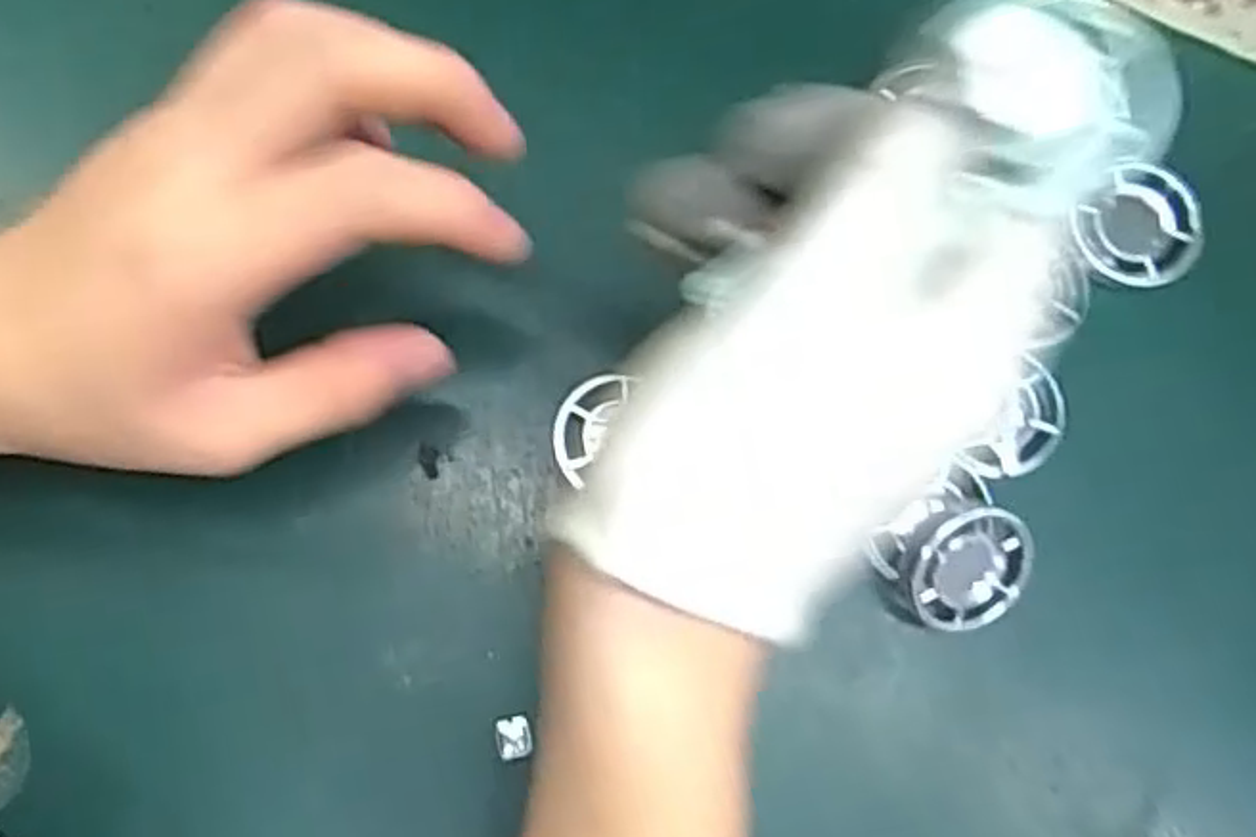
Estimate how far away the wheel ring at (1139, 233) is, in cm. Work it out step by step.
Edge pixels: (1076, 226), (1202, 226)
True span ≈ 3.9 cm
Span in pixels = 1202 - 1076 = 126 px
Focal length ≈ 1130 px
Depth = focal length * true span / span in pixels = 1130 * 3.9 / 126 = 35.0 cm
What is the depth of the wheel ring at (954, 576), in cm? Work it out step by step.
Edge pixels: (875, 568), (1031, 568)
True span ≈ 4.6 cm
Span in pixels = 1031 - 875 = 156 px
Depth = focal length * true span / span in pixels = 1130 * 4.6 / 156 = 33.3 cm
